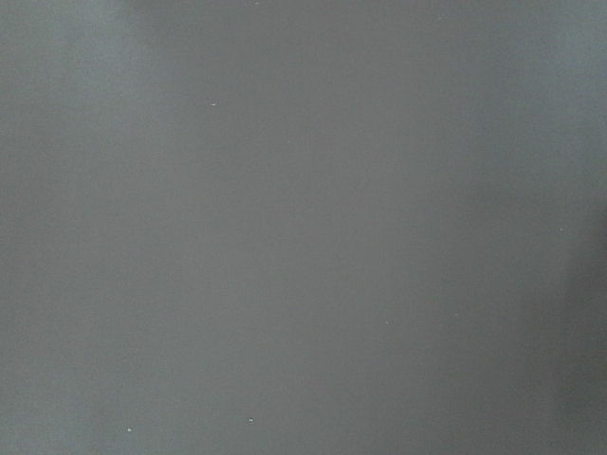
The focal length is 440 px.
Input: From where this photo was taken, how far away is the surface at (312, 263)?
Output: 414 millimeters.
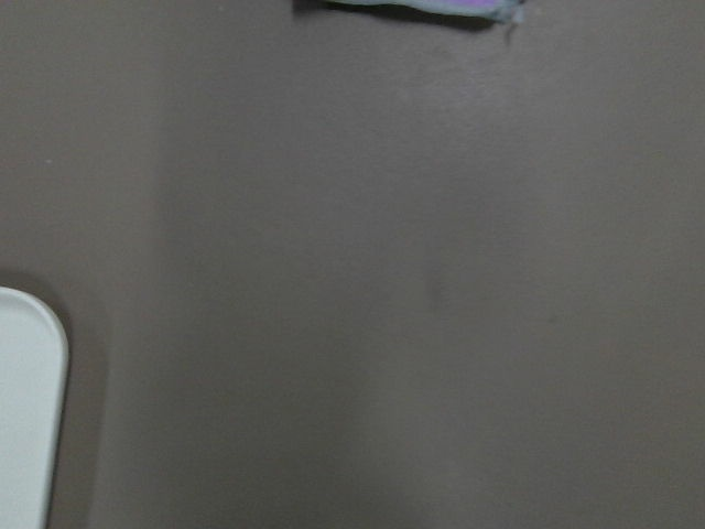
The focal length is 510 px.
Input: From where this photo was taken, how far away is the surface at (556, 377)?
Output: 276 millimeters.
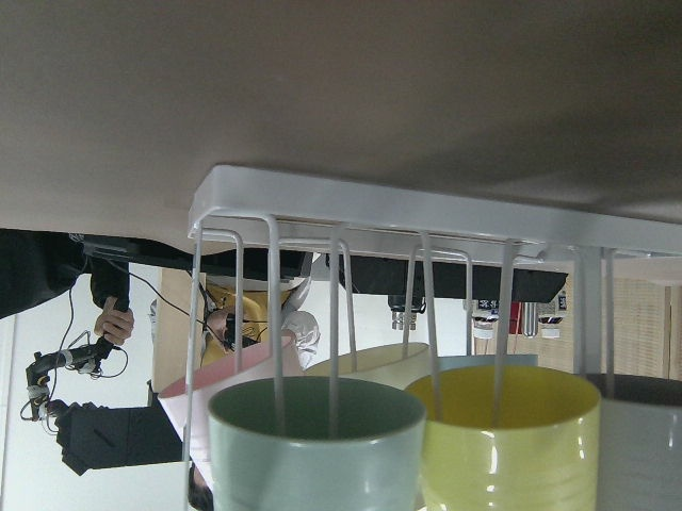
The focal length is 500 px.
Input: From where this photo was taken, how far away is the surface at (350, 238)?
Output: 310 millimeters.
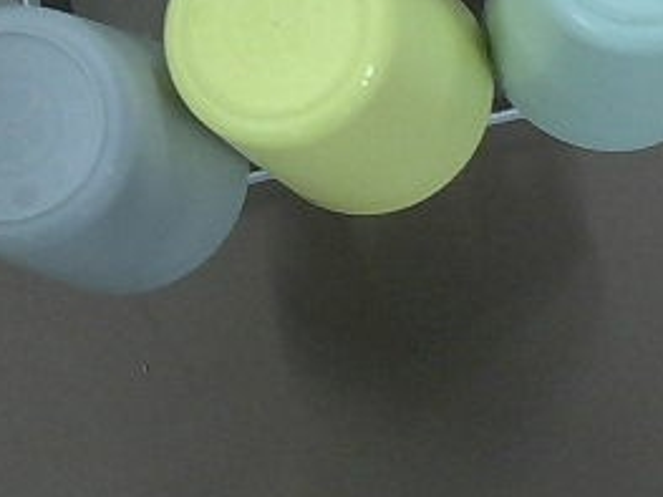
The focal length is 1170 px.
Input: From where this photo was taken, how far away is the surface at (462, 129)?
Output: 332 millimeters.
